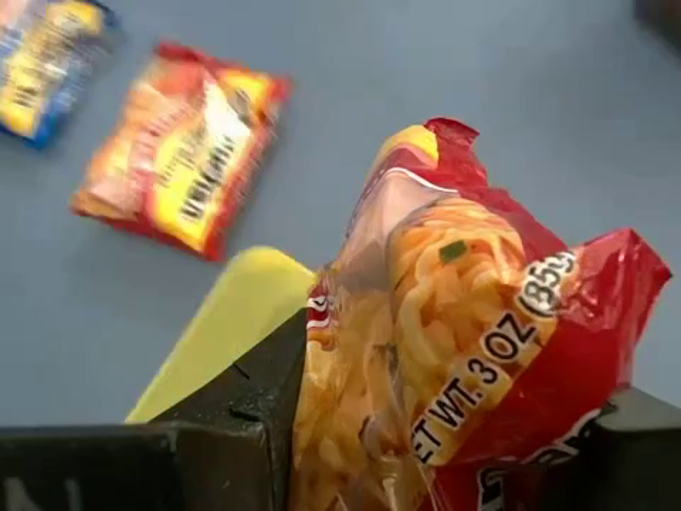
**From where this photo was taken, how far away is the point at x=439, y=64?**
317 mm.

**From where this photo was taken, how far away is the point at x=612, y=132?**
277 mm.

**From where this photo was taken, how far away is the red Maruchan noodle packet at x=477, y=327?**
54 mm.

